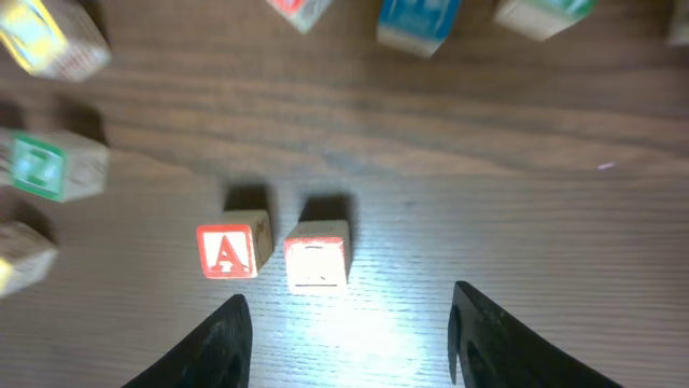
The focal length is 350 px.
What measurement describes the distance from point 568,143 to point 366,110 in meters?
0.106

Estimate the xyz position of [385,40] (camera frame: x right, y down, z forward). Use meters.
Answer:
(0.023, -0.077, 0.178)

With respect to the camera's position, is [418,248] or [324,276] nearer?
[324,276]

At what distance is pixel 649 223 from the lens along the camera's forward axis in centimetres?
18.2

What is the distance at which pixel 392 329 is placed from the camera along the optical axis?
0.211m

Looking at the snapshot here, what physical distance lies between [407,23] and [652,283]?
190mm

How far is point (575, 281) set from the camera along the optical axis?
19.2cm

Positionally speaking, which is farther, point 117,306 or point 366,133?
point 117,306

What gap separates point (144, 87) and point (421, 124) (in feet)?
0.518

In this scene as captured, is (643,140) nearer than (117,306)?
Yes

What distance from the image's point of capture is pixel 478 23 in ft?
0.567

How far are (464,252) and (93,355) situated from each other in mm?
259

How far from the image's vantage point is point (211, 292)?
0.723ft

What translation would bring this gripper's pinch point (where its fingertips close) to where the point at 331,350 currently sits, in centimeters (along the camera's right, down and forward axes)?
(-0.6, 6.5, 12.4)

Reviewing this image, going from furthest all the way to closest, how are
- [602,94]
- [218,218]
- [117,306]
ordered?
[117,306] > [218,218] > [602,94]

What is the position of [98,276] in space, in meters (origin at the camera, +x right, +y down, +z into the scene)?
(-0.160, 0.055, 0.228)

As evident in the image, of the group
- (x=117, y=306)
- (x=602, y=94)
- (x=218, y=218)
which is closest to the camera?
(x=602, y=94)

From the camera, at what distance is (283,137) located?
0.196m

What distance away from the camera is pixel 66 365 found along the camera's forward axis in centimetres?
24.6

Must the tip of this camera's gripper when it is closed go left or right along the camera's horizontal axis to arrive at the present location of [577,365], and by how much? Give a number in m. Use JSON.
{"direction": "right", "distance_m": 0.039}

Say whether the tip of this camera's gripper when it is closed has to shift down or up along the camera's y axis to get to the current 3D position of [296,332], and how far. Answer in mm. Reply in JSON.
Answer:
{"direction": "down", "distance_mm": 53}

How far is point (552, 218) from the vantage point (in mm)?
187

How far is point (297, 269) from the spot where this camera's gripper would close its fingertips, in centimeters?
8.6

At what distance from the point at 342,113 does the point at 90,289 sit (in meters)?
0.203

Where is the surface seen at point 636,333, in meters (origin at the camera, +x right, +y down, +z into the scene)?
(0.166, 0.079, 0.194)

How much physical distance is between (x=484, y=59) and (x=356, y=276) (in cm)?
13.6

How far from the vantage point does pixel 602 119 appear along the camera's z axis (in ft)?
0.574
